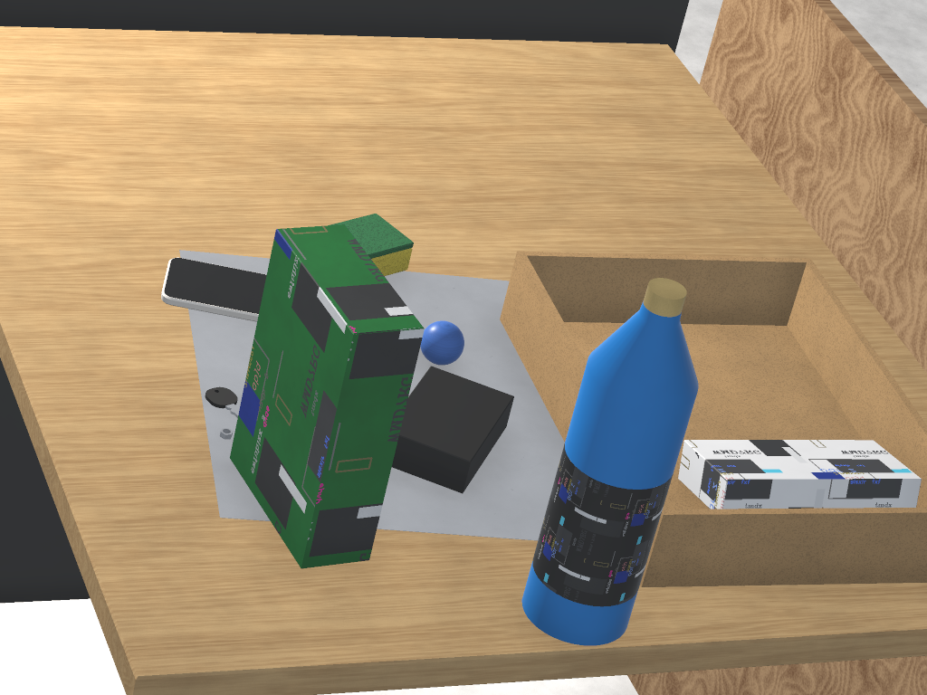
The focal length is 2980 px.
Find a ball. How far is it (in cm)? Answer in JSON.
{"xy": [442, 343], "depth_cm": 265.6}
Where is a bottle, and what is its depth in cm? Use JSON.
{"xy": [614, 475], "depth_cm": 228.9}
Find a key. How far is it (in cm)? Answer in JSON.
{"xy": [223, 399], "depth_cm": 255.7}
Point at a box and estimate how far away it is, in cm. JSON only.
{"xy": [796, 474], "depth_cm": 254.1}
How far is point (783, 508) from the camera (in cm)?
253.5
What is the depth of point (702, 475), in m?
2.554
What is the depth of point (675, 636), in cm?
241.2
